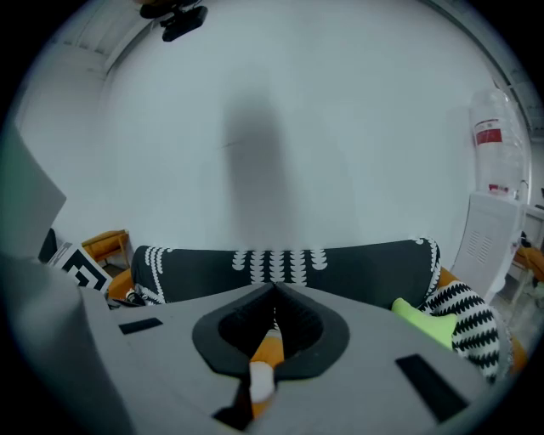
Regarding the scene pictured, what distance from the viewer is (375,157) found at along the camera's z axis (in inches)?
12.54

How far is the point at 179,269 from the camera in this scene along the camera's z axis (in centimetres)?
48.1

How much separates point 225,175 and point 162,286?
0.672 metres

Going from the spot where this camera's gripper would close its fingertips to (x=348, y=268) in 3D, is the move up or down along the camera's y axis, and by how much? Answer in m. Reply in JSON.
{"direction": "down", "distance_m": 0.100}

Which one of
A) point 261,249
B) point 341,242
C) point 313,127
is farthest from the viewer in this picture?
point 261,249

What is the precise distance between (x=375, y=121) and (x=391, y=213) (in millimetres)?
306

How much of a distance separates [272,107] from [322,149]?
0.210 metres

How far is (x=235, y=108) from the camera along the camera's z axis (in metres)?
0.346

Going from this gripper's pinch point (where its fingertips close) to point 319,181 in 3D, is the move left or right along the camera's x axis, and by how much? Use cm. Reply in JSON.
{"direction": "right", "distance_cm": 13.7}

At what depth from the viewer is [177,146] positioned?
1.356 feet

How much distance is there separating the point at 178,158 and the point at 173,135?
0.380ft

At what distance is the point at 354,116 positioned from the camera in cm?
29.7

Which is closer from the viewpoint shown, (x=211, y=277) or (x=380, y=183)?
(x=380, y=183)

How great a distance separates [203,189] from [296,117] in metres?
0.403

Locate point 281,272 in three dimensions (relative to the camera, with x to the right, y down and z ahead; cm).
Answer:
(1.8, 16.9, 39.6)

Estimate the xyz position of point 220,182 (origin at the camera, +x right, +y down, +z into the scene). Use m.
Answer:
(-0.194, -0.131, 0.421)

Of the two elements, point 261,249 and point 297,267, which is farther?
point 261,249

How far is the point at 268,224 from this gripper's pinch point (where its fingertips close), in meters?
0.327

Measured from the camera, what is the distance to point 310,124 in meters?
0.329

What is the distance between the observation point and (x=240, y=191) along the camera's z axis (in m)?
0.418

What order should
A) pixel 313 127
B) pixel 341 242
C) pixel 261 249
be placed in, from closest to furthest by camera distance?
1. pixel 313 127
2. pixel 341 242
3. pixel 261 249

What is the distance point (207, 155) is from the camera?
0.404 metres

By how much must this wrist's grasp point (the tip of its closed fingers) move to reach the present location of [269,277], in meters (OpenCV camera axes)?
(-0.013, 0.136, 0.293)

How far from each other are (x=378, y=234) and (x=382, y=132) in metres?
0.339

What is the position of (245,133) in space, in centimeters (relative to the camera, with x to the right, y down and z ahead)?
(-10.0, -27.9, 36.6)

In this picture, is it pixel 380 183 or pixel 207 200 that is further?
pixel 207 200

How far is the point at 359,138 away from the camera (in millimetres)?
312
